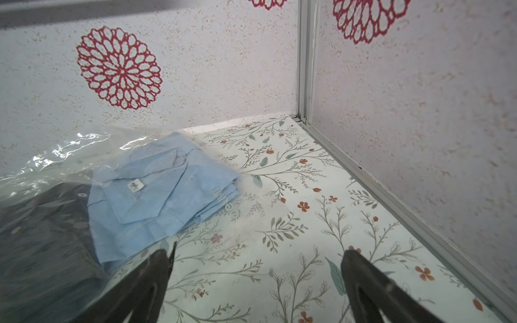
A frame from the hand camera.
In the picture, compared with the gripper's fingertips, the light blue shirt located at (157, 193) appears higher.
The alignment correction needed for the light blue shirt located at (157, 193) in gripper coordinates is 163 millimeters to the left and 90 millimeters down.
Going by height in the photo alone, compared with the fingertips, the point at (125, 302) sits lower.
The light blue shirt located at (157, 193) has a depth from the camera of 292 millimeters.
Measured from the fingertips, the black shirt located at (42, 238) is 316 millimeters away.
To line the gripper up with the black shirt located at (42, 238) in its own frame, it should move 280 millimeters to the left and 104 millimeters down.
